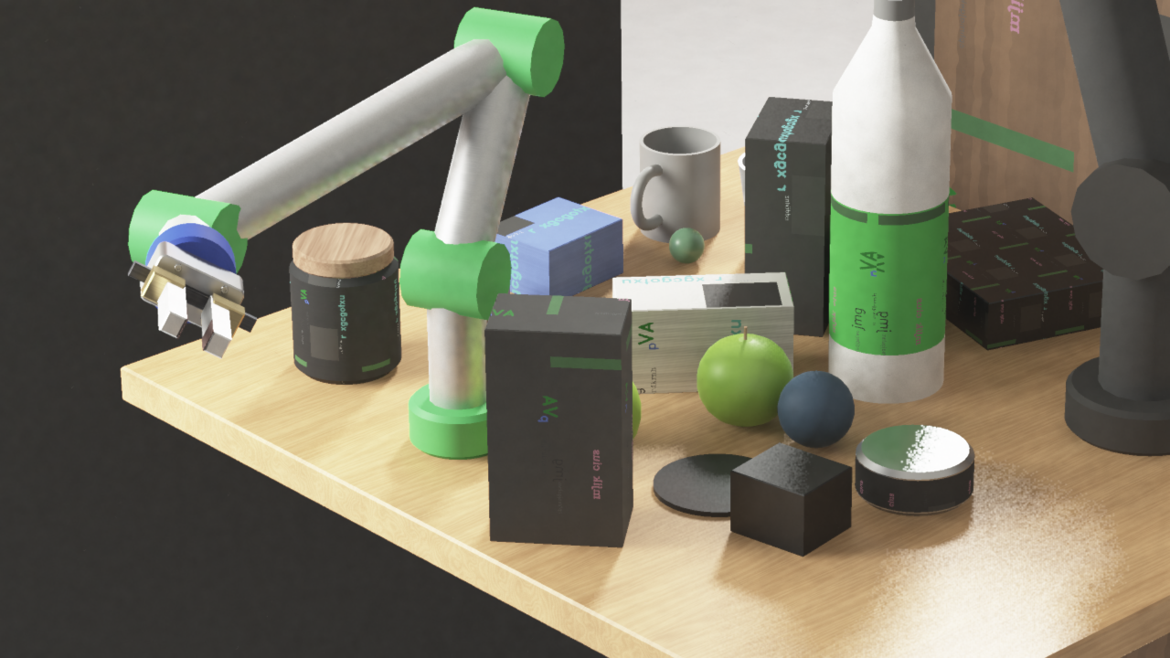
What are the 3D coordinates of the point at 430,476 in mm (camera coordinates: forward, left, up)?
(2780, 113, -107)

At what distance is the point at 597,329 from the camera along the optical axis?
2.62 meters

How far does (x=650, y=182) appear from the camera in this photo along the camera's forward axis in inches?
124.32

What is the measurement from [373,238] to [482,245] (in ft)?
0.60

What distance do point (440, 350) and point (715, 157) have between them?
0.45 m

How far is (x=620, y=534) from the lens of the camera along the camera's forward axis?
8.758ft

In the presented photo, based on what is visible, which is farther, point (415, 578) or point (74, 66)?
point (415, 578)

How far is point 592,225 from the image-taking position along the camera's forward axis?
308.1cm

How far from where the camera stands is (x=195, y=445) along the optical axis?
3.31m

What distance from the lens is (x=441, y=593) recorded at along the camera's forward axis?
3.58 meters

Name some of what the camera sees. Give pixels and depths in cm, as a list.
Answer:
- mug (677, 183): 314.6 cm
- bottle (889, 214): 281.9 cm

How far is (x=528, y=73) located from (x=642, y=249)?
418mm

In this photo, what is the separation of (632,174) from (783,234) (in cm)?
212.7

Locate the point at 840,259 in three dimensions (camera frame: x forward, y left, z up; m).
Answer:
(2.857, -0.191, 0.052)

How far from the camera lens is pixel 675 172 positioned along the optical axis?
10.309 ft

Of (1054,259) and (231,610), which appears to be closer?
(1054,259)

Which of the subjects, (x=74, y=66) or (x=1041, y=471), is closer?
(x=1041, y=471)

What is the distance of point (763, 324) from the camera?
2.88 m
